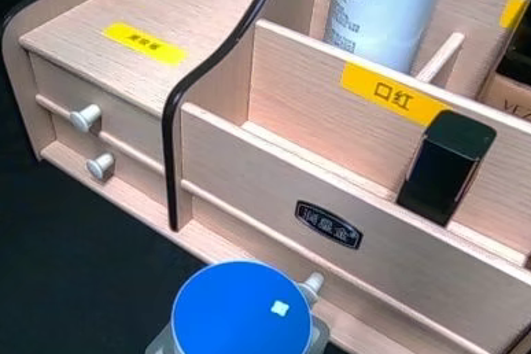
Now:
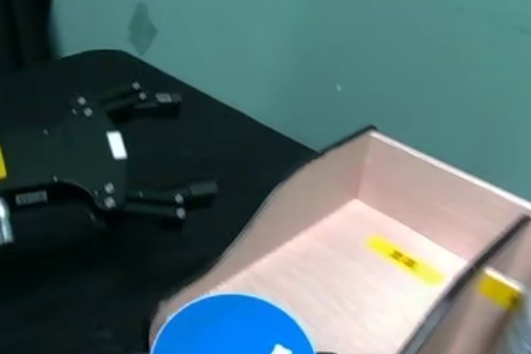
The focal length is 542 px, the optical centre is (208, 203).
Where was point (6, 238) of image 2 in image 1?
out of view
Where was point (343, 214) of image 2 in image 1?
out of view
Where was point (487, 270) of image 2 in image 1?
out of view
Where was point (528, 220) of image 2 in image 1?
out of view
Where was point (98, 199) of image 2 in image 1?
out of view
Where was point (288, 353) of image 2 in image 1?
moved
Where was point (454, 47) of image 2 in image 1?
out of view
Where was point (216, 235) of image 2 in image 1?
hidden
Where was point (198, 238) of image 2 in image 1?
hidden
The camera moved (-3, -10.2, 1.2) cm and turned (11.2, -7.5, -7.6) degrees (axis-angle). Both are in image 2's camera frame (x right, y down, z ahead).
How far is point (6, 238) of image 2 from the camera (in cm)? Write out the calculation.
Same point in image 1: out of view, so can't triangulate
Depth ~ 29.4 cm
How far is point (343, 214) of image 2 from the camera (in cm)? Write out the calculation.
Same point in image 1: out of view, so can't triangulate
Depth ~ 36.8 cm
